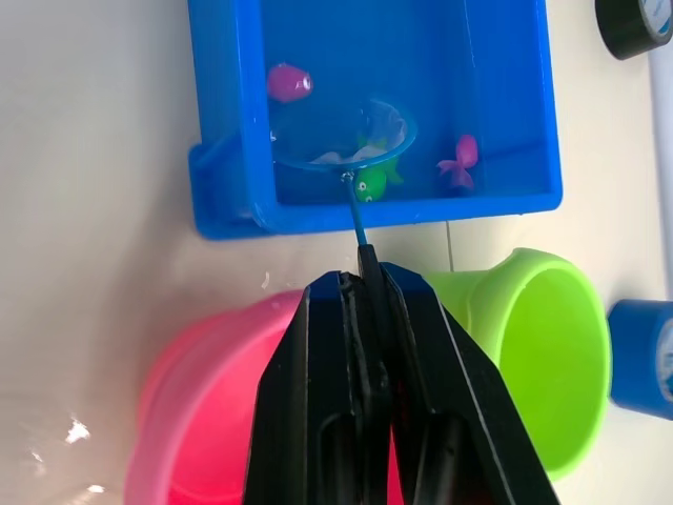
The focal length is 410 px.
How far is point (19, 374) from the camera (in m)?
0.169
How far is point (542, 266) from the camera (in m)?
0.208
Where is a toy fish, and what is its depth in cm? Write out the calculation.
Location: (288, 83)
Opposite edges: (283, 102), (296, 67)
Apparent size = sqrt((296 - 283)**2 + (102 - 67)**2) = 37 px
Physical size ~ 1.9 cm
Depth = focal length * physical size / apparent size = 410 * 1.9 / 37 = 21.1 cm
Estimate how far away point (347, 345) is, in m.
0.065
